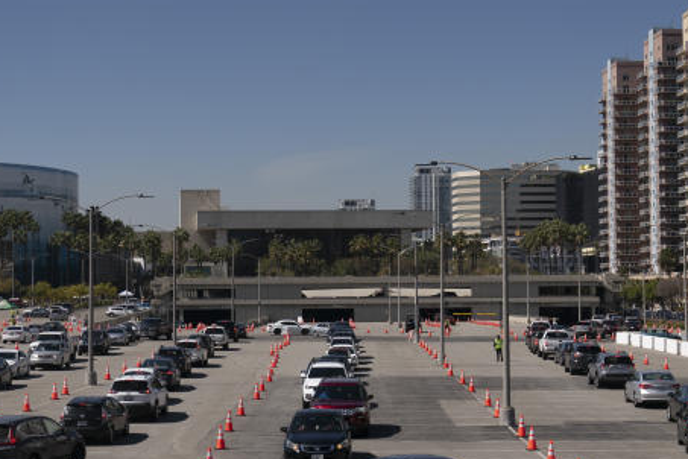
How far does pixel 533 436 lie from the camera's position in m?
32.1

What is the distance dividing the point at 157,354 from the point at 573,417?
23.0 meters

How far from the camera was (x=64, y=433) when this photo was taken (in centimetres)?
2721

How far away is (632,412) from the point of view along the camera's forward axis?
134ft

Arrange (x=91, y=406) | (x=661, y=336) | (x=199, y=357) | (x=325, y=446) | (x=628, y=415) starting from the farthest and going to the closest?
1. (x=661, y=336)
2. (x=199, y=357)
3. (x=628, y=415)
4. (x=91, y=406)
5. (x=325, y=446)

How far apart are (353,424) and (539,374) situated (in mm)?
26090

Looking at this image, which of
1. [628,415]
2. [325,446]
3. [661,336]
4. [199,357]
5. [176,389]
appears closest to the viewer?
[325,446]

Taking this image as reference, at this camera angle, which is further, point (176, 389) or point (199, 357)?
point (199, 357)

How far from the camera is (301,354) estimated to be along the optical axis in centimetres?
7379

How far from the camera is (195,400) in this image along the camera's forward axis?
45686 mm

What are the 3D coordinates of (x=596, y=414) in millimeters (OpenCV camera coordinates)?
(8852, 6499, 40512)

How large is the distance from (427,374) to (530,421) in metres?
20.1

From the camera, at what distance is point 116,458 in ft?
98.0

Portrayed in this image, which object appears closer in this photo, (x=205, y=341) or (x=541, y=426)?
(x=541, y=426)

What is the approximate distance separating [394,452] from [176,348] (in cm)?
2938

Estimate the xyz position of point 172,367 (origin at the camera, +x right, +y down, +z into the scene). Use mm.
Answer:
(-7626, 6120, 50780)

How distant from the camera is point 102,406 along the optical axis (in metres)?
32.5

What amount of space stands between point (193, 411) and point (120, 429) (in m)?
8.65

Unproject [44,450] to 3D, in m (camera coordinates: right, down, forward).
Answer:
(-6.81, 5.04, 25.95)

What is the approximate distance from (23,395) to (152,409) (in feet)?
32.4

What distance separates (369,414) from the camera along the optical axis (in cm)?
3715

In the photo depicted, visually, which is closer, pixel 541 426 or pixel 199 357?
pixel 541 426

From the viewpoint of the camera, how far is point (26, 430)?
25761 millimetres
